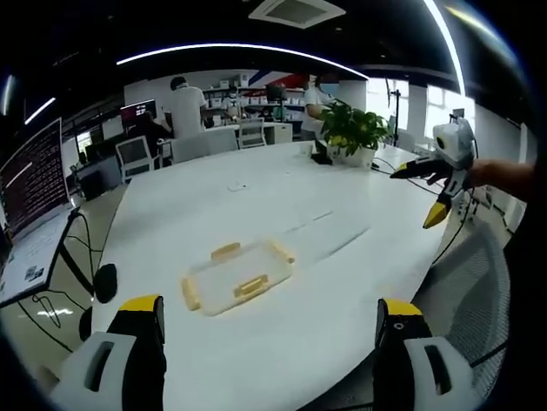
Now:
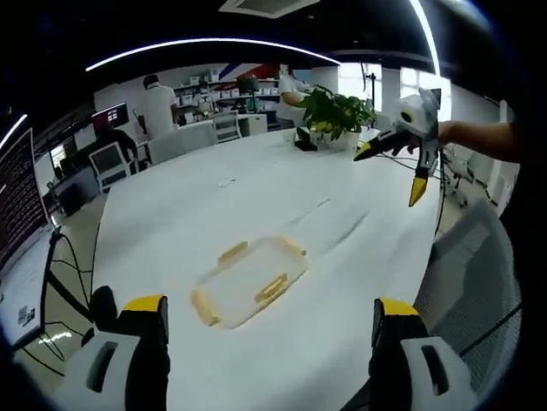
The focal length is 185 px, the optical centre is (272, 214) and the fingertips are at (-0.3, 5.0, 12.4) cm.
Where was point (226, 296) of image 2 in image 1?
[211, 287]
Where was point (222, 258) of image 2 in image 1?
[214, 253]
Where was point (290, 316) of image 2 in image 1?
[264, 314]
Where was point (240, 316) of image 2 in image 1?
[218, 306]
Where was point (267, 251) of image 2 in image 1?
[258, 254]
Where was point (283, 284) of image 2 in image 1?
[264, 284]
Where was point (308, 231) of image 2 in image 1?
[303, 240]
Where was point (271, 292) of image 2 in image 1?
[250, 289]
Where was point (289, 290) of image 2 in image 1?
[269, 291]
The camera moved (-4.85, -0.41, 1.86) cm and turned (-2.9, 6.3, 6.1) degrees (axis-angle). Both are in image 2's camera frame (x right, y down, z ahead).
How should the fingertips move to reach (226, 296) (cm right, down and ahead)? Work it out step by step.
Match in image 1: (211, 287)
Lens distortion: small
Corrected for the turn = (211, 287) rotated by (2.9, -6.3, -6.1) degrees = (197, 286)
Parallax in x = 197 - 226 = -29 px
Pixels from centre = 197 - 272 = -75 px
Depth = (focal length * move right - pixels from centre * move ahead) / parallax = (185 * (-4.85) - (-75) * 1.86) / (-29) = (-897.25 - (-139.5)) / (-29) = -757.75 / (-29) = 26.1 cm
Right of the camera ~ -7.1 cm
Down from the camera ~ 12.7 cm
Offset = (right, down, depth) - fingertips = (-7.1, 12.7, 26.1) - (-0.3, 5.0, 12.4) = (-6.8, 7.7, 13.7) cm
Between the fingers? no
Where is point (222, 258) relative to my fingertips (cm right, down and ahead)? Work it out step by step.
Match in image 1: (214, 253)
Lens distortion: small
Corrected for the turn = (214, 253) rotated by (2.9, -6.3, -6.1) degrees = (196, 252)
Parallax in x = 196 - 222 = -26 px
Pixels from centre = 196 - 272 = -76 px
Depth = (focal length * move right - pixels from centre * move ahead) / parallax = (185 * (-4.85) - (-76) * 1.86) / (-26) = (-897.25 - (-141.36)) / (-26) = -755.89 / (-26) = 29.1 cm
Right of the camera ~ -8.3 cm
Down from the camera ~ 7.2 cm
Offset = (right, down, depth) - fingertips = (-8.3, 7.2, 29.1) - (-0.3, 5.0, 12.4) = (-8.0, 2.2, 16.7) cm
Between the fingers? no
